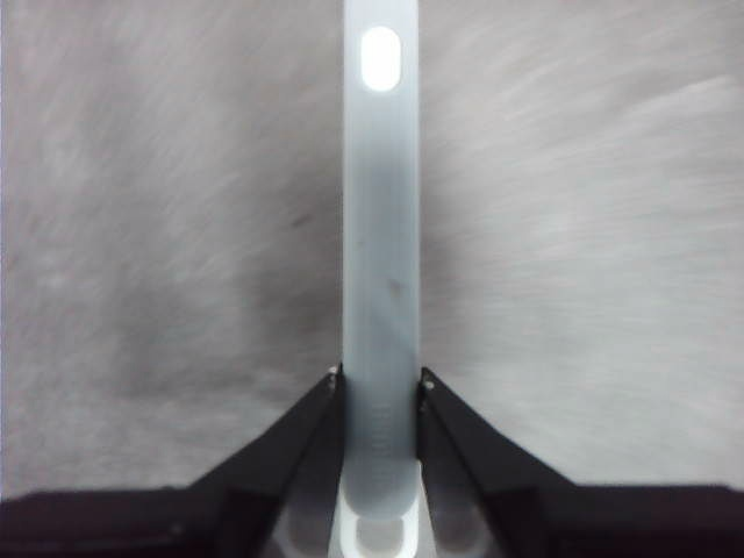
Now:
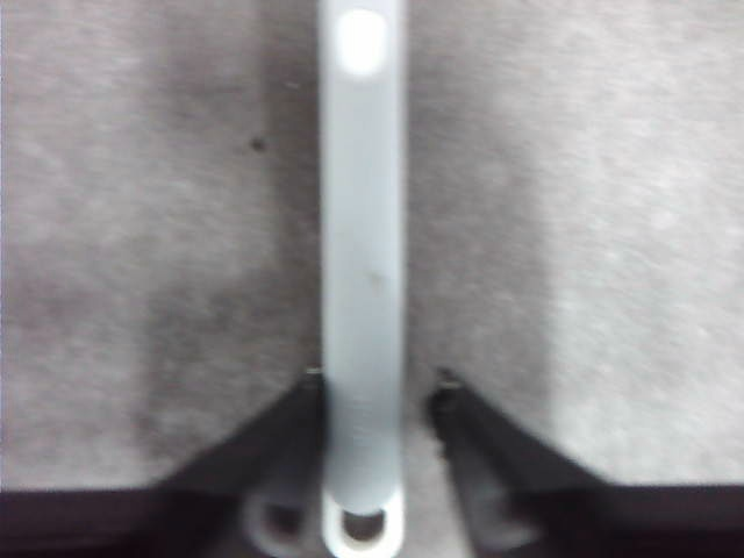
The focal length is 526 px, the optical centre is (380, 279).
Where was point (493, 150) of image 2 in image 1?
[448, 217]
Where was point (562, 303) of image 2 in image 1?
[496, 307]
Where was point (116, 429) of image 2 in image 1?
[232, 387]
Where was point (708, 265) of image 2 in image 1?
[589, 281]
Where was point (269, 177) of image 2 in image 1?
[315, 239]
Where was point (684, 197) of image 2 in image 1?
[570, 240]
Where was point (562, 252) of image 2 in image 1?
[494, 276]
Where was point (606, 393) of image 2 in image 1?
[528, 362]
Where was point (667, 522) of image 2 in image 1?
on the gripper
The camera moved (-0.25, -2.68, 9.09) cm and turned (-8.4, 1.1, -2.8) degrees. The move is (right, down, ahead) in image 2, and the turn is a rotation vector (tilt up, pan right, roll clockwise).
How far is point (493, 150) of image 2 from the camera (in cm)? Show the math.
Match in image 1: (448, 217)
Lens distortion: small
With the camera's turn undone = (448, 217) rotated by (8.4, -1.1, 2.8) degrees = (444, 140)
Shift in x = 444 - 493 = -49 px
Pixels from centre = 444 - 380 = 64 px
Depth = (focal length * move right - pixels from centre * move ahead) / shift = (526 * (-0.25) - 64 * 9.09) / (-49) = (-131.5 - 581.76) / (-49) = -713.26 / (-49) = 14.6 cm
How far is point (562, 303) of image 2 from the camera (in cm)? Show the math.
Match in image 1: (496, 307)
Lens distortion: small
With the camera's turn undone = (496, 307) rotated by (8.4, -1.1, 2.8) degrees = (486, 235)
Shift in x = 486 - 562 = -76 px
Pixels from centre = 486 - 380 = 106 px
Depth = (focal length * move right - pixels from centre * move ahead) / shift = (526 * (-0.25) - 106 * 9.09) / (-76) = (-131.5 - 963.54) / (-76) = -1095.04 / (-76) = 14.4 cm
